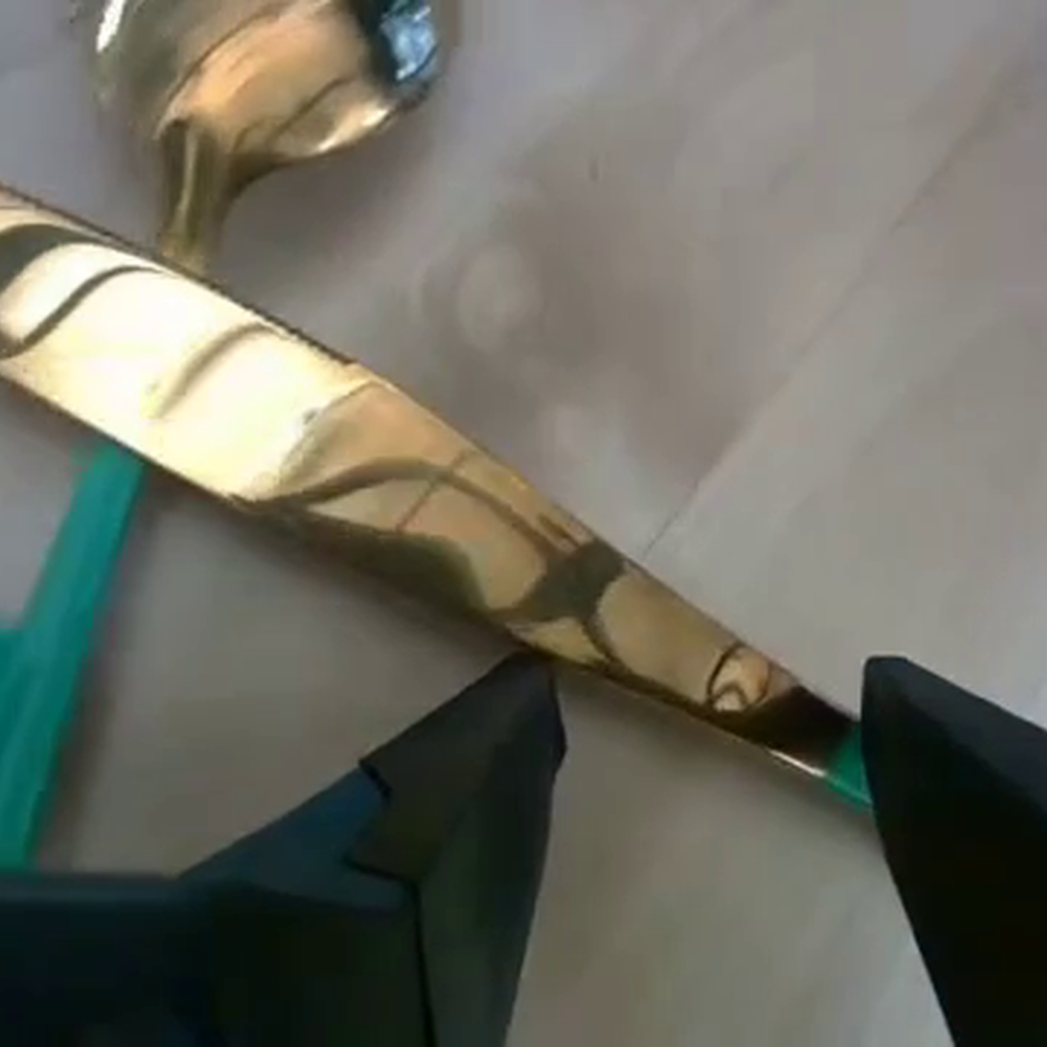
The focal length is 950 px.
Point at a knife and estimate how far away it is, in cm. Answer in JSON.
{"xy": [248, 408], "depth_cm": 9.5}
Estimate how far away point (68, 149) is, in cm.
10.3
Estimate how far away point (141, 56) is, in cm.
10.1
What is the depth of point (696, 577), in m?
0.114
